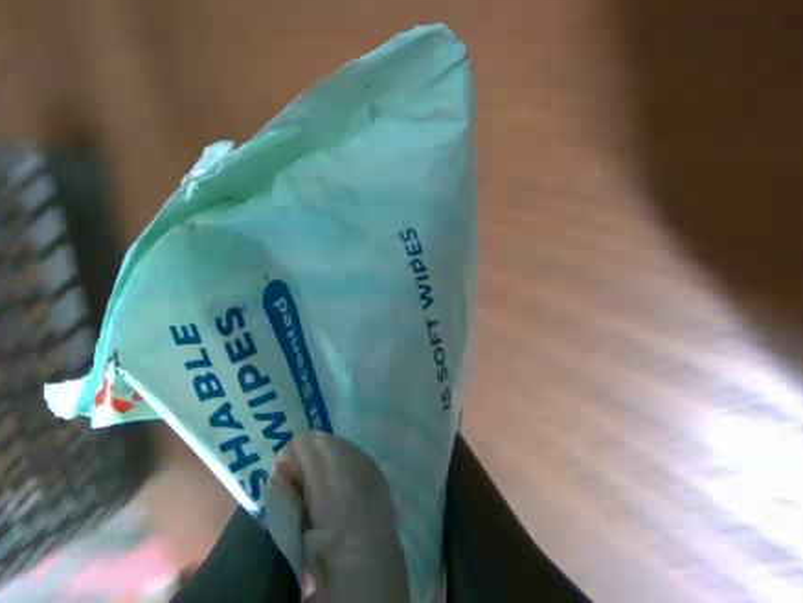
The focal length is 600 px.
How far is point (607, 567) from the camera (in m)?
0.160
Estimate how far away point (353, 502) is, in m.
0.066
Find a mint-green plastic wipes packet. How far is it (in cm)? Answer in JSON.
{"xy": [283, 333], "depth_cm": 7.0}
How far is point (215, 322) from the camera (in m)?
0.070
